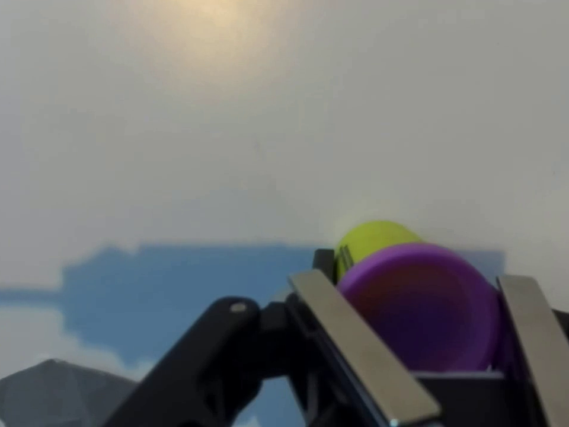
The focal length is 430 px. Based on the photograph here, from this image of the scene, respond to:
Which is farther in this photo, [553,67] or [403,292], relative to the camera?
[553,67]

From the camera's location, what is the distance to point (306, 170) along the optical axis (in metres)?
0.165

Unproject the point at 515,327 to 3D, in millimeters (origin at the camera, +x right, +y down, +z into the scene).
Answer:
(57, 28, 105)

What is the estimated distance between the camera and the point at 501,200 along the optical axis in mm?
173

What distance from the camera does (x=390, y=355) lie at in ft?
0.289

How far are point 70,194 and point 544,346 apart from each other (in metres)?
0.154

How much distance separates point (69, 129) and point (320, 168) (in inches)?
3.55

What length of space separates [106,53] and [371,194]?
10.7cm

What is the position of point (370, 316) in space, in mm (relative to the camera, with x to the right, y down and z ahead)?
(26, 31, 129)

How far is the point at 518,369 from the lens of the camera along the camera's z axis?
94mm

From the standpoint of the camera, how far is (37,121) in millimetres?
155

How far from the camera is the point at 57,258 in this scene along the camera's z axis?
16.4cm

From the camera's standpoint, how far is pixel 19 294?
16.5cm

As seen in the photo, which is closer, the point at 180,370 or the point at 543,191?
the point at 180,370

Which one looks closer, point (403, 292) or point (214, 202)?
point (403, 292)

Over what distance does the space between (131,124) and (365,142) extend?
0.281 ft

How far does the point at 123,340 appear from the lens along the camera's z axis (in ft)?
0.561
